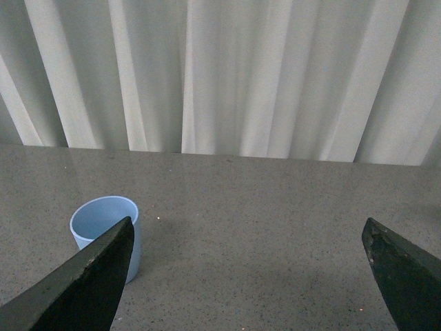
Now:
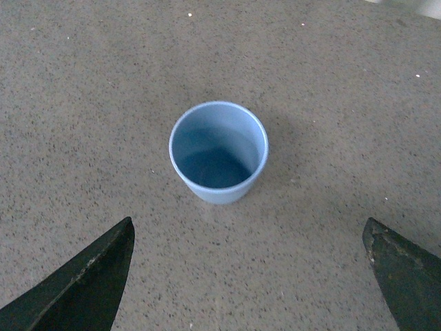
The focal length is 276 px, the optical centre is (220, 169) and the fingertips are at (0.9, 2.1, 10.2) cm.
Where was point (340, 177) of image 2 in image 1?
[211, 246]
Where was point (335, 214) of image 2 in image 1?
[213, 270]
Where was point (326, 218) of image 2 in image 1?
[206, 274]
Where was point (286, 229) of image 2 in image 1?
[177, 290]
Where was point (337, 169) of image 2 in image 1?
[208, 242]
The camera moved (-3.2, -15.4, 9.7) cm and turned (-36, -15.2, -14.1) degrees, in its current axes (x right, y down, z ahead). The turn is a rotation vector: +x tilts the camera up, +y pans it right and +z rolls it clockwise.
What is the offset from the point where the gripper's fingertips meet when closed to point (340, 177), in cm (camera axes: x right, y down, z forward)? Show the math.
Same point in image 1: (211, 246)
Lens distortion: small
Corrected for the turn = (211, 246) rotated by (36, 15.2, 14.1) degrees = (291, 72)
Shift in y = 72 − 177 = -105 px
Pixels from centre = 72 − 169 = -97 px
Depth = (focal length × move down − pixels from centre × move ahead) / shift = (276 × (-15.4) − (-97) × 9.7) / (-105) = (-4250.4 − (-940.9)) / (-105) = -3309.5 / (-105) = 31.5 cm
Right of the camera ≈ 13.9 cm
Down from the camera ≈ 0.9 cm
From the fingertips = (right, down, depth) − fingertips = (13.9, 0.9, 31.5) − (0.9, 2.1, 10.2) = (13.0, -1.2, 21.3) cm
Is that point where the fingertips would close? no
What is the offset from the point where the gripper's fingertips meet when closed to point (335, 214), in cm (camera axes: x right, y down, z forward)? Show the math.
Same point in image 1: (213, 270)
Lens distortion: small
Corrected for the turn = (213, 270) rotated by (36, 15.2, 14.1) degrees = (286, 96)
Shift in y = 96 − 214 = -118 px
Pixels from centre = 96 − 169 = -73 px
Depth = (focal length × move down − pixels from centre × move ahead) / shift = (276 × (-15.4) − (-73) × 9.7) / (-118) = (-4250.4 − (-708.1)) / (-118) = -3542.3 / (-118) = 30.0 cm
Right of the camera ≈ 12.7 cm
Down from the camera ≈ 5.0 cm
From the fingertips = (right, down, depth) − fingertips = (12.7, 5.0, 30.0) − (0.9, 2.1, 10.2) = (11.8, 2.9, 19.8) cm
Is that point where the fingertips would close? no
